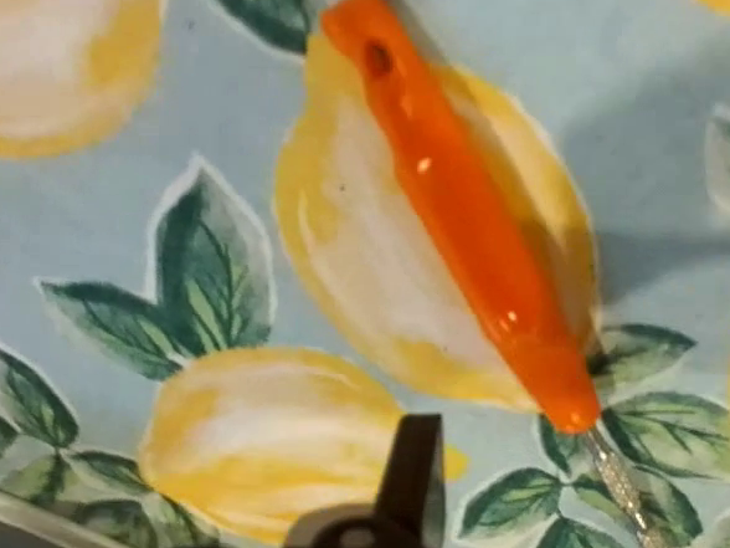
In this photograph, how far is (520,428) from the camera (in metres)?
0.225

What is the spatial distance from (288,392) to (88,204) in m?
0.064

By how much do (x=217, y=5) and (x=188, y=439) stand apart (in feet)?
0.382

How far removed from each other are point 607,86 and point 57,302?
0.474 ft

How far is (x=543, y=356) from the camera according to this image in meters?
0.202

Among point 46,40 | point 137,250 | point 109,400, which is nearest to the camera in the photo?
point 46,40

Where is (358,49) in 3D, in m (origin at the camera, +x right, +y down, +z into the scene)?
(-0.001, -0.044, 0.186)

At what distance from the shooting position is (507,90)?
0.605ft

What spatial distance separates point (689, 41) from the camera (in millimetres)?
170

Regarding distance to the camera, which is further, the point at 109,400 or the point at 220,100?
the point at 109,400

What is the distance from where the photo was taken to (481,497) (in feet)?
0.782

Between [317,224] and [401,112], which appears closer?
[401,112]

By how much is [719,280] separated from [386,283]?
76 mm

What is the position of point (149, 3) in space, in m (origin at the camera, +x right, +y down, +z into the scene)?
(-0.042, -0.054, 0.196)

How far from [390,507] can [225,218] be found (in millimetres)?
108

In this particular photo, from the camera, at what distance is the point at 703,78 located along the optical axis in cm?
17.2

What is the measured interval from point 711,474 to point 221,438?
129 millimetres

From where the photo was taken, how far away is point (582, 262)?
199 millimetres

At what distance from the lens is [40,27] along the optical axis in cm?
20.5

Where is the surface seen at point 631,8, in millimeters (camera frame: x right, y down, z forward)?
(50, -51, 170)

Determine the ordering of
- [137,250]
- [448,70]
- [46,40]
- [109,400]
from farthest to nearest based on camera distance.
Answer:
[109,400], [137,250], [46,40], [448,70]

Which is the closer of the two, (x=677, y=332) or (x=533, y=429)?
(x=677, y=332)

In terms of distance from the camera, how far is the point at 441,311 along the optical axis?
21.4cm
